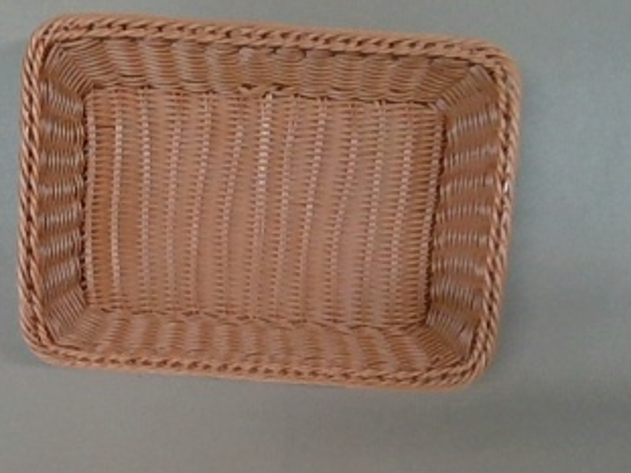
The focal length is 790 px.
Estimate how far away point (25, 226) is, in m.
0.555
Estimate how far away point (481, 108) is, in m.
0.558
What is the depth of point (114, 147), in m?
0.604
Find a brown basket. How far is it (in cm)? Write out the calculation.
Pixel: (262, 201)
Endpoints: (20, 186), (509, 217)
Size in the image = sqrt((509 - 20)^2 + (217 - 186)^2) = 490 px
Real size ≈ 34.3 cm
Depth = focal length * real size / size in the image = 790 * 34.3 / 490 = 55.3 cm
